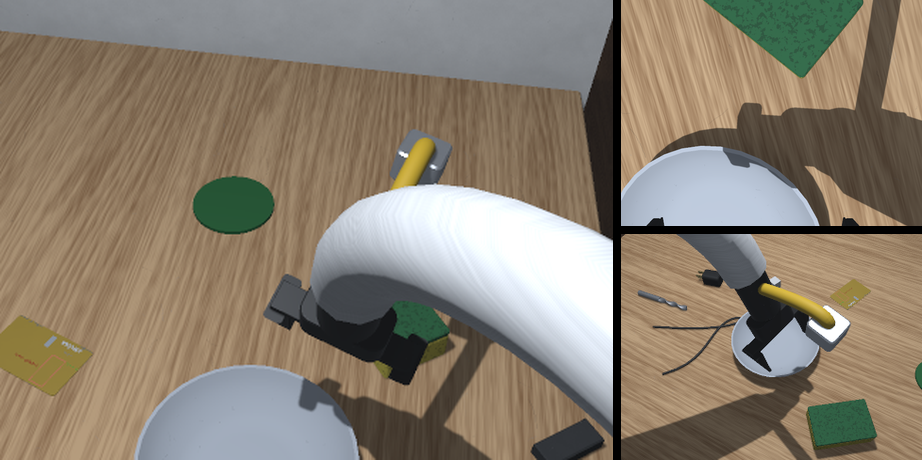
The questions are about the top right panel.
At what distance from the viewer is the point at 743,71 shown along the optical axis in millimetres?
241

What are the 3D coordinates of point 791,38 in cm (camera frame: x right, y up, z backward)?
(1.4, 5.0, -20.2)

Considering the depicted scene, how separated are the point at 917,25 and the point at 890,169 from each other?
0.365 ft

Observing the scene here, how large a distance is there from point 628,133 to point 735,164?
105mm

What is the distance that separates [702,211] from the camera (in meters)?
0.252

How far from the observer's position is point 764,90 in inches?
9.49

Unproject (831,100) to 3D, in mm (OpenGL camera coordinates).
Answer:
(47, 10, -236)

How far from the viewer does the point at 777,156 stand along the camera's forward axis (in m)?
0.245

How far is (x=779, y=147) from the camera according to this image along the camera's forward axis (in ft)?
0.801

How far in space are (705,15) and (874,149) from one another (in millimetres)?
173

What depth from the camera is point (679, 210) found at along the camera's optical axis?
0.254 metres

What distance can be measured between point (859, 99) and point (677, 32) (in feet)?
0.516

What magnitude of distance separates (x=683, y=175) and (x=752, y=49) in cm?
11.7

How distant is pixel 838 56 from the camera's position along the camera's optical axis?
0.233 metres

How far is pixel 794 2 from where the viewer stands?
0.654ft

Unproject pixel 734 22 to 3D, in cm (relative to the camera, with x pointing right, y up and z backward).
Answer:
(-2.6, 6.2, -20.5)

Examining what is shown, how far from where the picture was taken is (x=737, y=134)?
247 mm
